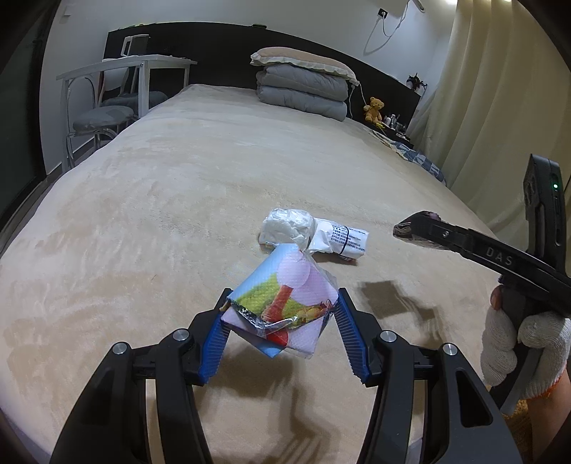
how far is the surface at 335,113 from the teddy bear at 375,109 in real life 0.743 m.
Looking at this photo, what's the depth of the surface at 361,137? 1.069 m.
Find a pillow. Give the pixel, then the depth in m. 303,86, 1.142 m
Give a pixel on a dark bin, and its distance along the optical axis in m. This image doesn't seem to have a dark bin in it.
